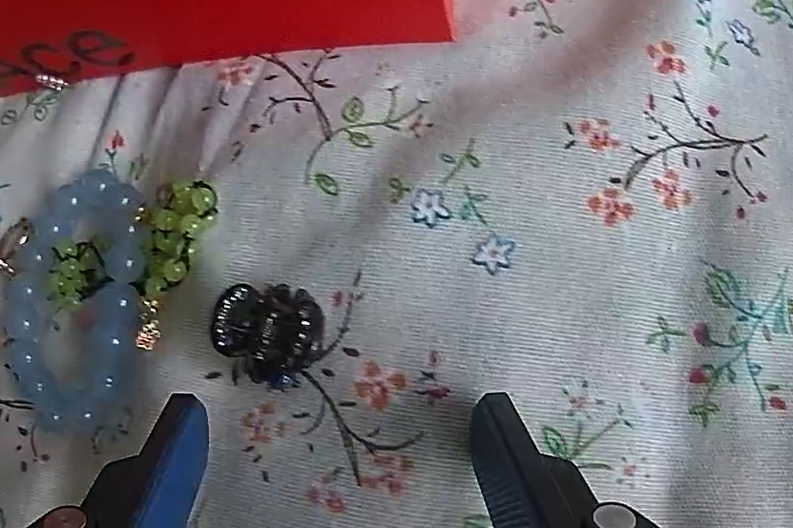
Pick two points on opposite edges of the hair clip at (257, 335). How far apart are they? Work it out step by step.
True size: about 2.5 cm
Opposite edges: (209, 335), (323, 335)
Size in pixels = 323 - 209 = 114 px
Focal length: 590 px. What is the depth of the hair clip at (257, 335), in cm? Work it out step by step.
Distance = focal length * true size / size in pixels = 590 * 2.5 / 114 = 12.9 cm
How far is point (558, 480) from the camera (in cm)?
8.8
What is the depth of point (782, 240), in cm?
11.7
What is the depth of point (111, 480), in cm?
8.5
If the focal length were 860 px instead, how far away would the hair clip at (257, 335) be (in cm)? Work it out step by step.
Distance = focal length * true size / size in pixels = 860 * 2.5 / 114 = 18.9 cm
